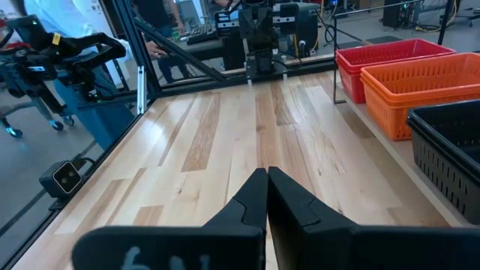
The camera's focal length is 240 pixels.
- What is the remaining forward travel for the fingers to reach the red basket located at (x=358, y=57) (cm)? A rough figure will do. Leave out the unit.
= 38
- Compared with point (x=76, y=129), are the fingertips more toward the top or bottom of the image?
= bottom
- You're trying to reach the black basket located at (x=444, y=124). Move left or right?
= right
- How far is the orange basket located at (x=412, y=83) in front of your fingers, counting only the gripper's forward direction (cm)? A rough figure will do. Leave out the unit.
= 27
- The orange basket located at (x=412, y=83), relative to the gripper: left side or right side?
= right
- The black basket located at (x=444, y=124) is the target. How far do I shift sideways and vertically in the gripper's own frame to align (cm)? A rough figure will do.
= right: 20, down: 2
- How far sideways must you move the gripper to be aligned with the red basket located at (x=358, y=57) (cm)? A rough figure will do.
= right: 21
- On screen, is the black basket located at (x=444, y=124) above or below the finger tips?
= above
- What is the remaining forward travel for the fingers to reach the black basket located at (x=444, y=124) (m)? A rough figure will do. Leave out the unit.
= 0.15
